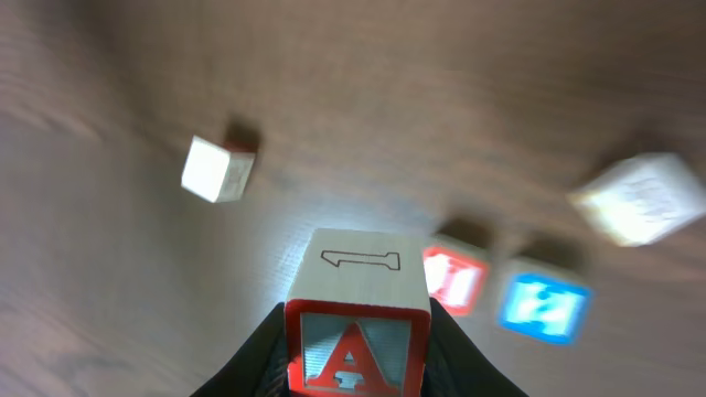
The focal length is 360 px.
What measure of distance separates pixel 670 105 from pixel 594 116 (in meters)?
0.032

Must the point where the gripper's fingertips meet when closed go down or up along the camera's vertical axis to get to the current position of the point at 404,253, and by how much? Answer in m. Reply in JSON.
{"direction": "up", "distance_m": 0.021}

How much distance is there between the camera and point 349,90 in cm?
22.0

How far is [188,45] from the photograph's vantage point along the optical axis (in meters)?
0.252

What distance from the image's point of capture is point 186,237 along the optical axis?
0.267 metres

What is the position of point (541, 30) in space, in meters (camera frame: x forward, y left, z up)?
(0.186, -0.100, 0.087)

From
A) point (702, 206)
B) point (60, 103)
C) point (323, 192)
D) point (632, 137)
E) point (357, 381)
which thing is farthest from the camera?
point (60, 103)

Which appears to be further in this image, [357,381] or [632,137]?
[632,137]

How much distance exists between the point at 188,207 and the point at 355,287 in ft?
0.735

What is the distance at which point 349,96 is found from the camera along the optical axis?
8.66 inches

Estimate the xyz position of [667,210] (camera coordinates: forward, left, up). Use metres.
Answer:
(0.151, -0.136, -0.006)

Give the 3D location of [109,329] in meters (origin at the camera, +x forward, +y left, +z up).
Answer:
(0.302, 0.205, -0.113)

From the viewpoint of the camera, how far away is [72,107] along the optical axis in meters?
0.291

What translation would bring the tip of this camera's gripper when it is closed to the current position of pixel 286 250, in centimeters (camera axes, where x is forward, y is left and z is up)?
(14.8, 4.3, -0.2)

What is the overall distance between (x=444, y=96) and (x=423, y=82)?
1.5cm

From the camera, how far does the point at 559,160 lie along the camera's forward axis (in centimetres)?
18.8

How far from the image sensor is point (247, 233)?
0.823ft

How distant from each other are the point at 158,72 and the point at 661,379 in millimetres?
363

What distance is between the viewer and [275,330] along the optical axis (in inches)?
3.05

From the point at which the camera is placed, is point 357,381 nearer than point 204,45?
Yes

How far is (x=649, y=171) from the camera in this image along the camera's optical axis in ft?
0.500

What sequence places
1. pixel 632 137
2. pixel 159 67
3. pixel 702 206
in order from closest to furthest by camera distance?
pixel 702 206 < pixel 632 137 < pixel 159 67

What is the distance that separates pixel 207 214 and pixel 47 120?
176 mm

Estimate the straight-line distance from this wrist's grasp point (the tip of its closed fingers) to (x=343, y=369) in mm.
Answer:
19

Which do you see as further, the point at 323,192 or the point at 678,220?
the point at 323,192

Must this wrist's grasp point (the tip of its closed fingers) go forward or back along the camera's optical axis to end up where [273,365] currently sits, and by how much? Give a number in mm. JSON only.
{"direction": "back", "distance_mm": 24}

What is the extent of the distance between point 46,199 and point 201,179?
19.5 centimetres
